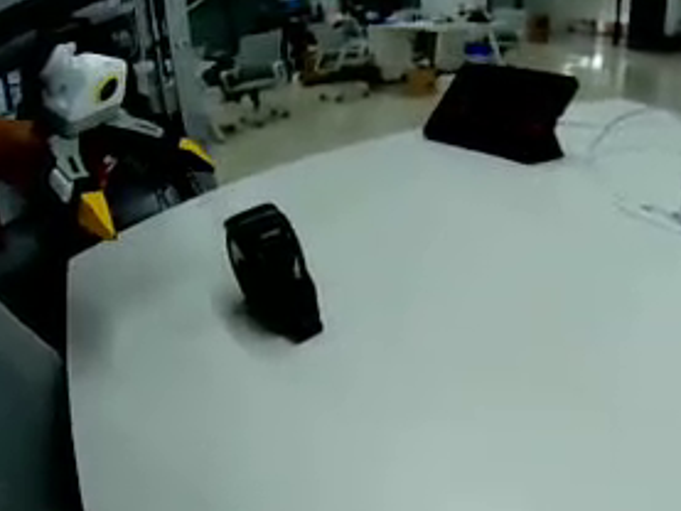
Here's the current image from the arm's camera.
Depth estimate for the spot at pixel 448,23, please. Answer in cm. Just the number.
439.4
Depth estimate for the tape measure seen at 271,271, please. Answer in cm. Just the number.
39.2
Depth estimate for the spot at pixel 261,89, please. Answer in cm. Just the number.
473.1
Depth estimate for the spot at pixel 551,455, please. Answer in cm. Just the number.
24.7
